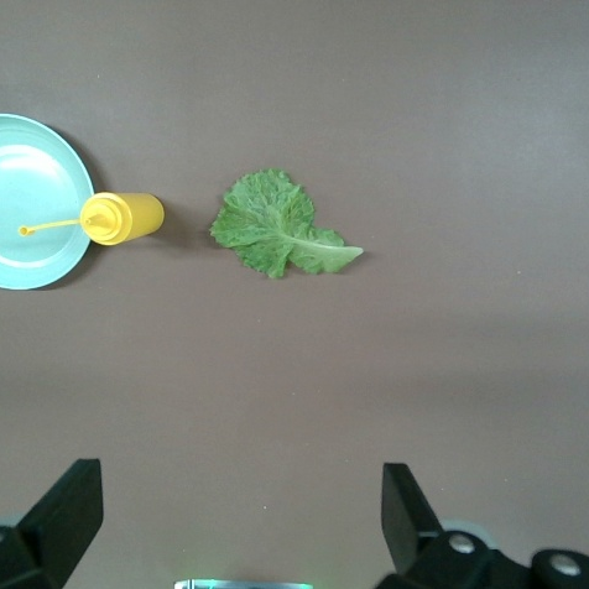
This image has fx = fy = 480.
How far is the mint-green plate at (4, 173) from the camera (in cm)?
56.1
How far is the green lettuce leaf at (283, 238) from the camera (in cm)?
55.9
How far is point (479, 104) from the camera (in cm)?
54.3
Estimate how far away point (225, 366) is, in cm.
61.3
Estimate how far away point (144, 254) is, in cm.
58.4
